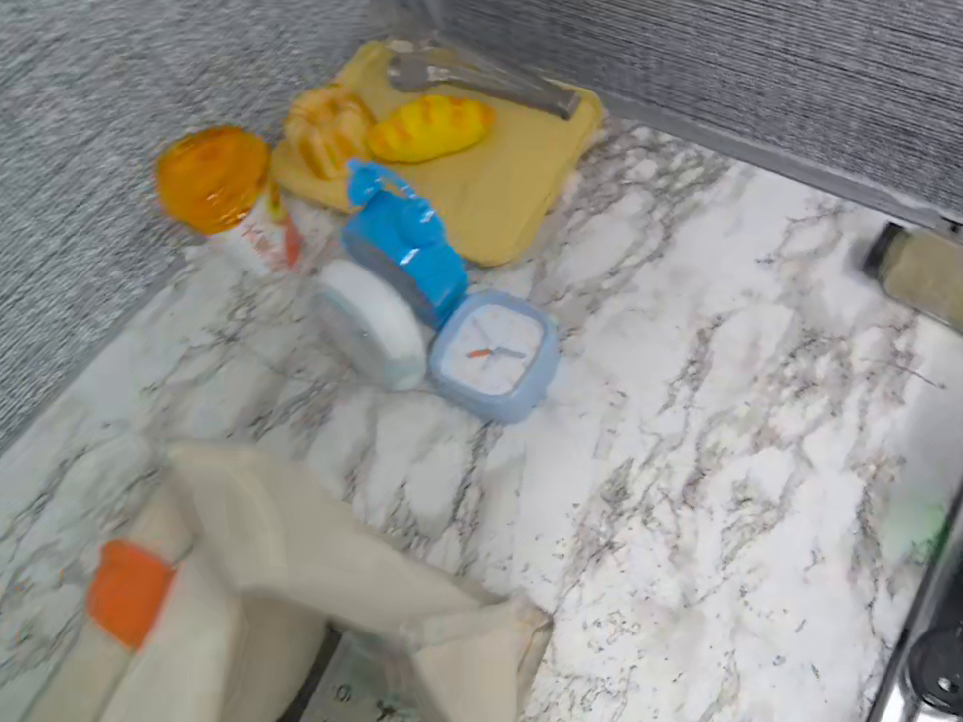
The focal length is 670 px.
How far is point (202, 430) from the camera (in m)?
0.558
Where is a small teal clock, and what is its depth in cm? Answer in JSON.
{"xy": [493, 354], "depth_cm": 52.8}
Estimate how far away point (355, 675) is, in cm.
43.2
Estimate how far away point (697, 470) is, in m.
0.495
